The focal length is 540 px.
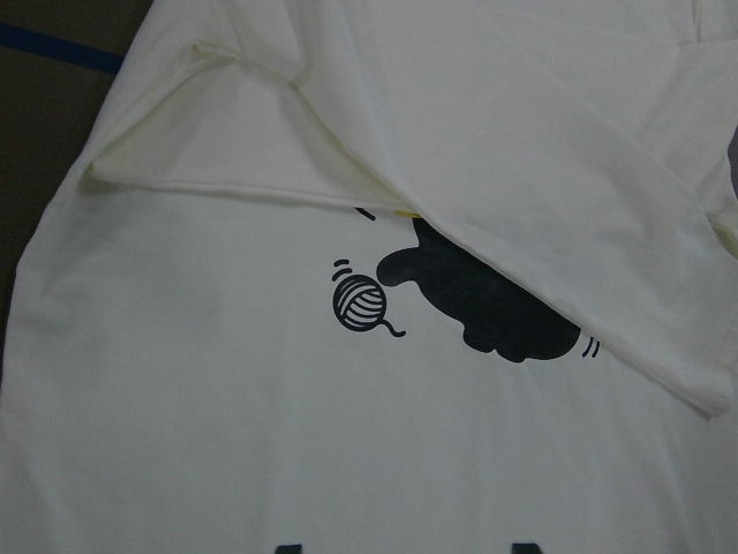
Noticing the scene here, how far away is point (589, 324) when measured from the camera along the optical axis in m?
0.356

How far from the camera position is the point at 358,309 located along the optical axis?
292 millimetres

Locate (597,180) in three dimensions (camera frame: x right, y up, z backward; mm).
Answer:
(155, 67, -363)

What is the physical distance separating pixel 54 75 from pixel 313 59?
12.5 cm

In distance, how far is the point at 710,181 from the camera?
0.409 metres

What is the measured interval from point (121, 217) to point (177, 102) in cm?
6.3

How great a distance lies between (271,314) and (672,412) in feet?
0.979

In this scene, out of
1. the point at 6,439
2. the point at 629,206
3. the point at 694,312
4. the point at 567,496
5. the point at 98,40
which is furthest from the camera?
the point at 694,312

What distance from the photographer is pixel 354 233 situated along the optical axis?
294mm

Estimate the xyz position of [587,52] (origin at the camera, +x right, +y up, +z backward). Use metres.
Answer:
(0.153, 0.160, -0.375)

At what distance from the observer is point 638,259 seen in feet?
1.230

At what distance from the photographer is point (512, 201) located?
33.7 cm

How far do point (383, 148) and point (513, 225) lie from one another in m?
0.101

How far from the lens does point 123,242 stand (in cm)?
24.6

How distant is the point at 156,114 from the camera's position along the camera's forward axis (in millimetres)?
256

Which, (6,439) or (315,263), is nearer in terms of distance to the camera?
(6,439)

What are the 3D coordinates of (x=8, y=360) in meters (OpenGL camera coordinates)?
(-0.152, -0.034, -0.226)

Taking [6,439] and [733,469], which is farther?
[733,469]

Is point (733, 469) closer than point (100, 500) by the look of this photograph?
No

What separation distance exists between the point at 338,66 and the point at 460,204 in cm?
10.5

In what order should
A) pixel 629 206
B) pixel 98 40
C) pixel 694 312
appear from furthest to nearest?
pixel 694 312, pixel 629 206, pixel 98 40

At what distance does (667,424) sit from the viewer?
38.0 centimetres

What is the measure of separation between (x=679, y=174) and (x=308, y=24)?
0.934 feet
